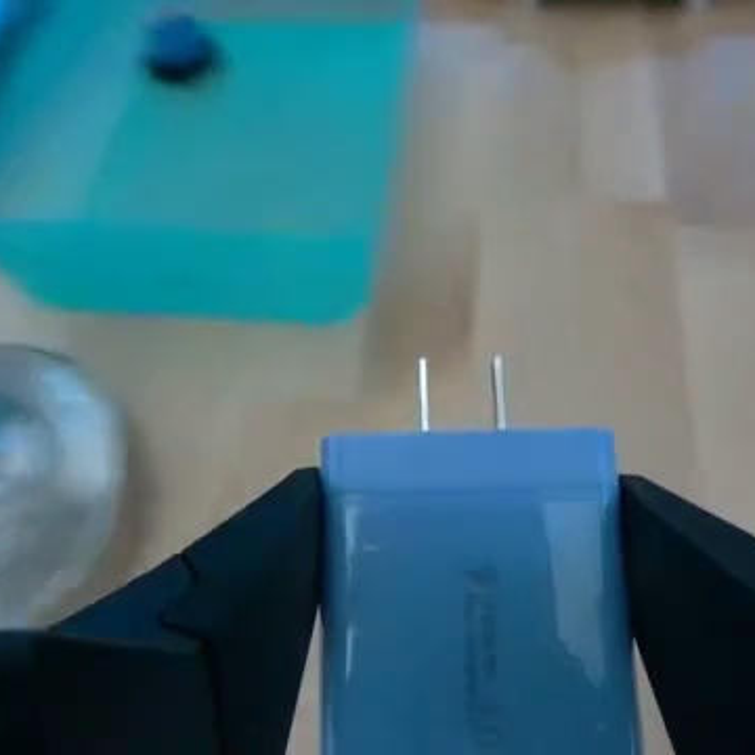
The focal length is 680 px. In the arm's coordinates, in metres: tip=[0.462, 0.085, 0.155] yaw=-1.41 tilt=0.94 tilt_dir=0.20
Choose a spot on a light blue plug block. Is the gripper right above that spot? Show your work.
Light blue plug block: pixel (472, 588)
Going straight down, the gripper lands at: (465, 503)
Gap right in the picture ≈ 0.000 m
Gap up in the picture ≈ -0.016 m
Picture right, in the arm's axes = (cos(yaw), sin(yaw)) = (cos(-1.41), sin(-1.41)) = (0.160, -0.987)
Picture up, in the arm's axes = (-sin(yaw), cos(yaw)) = (0.987, 0.160)
Move = gap right × picture right + gap up × picture up = 0.000 × (0.160, -0.987) + (-0.016) × (0.987, 0.160) = (-0.016, -0.003) m
Target = tip + move = (0.462, 0.085) + (-0.016, -0.003) = (0.446, 0.082) m
Distance to move = √((-0.016)² + (-0.003)²) = 0.016 m
Lined up (within 0.02 m)? 0.016 < 0.02, so yes
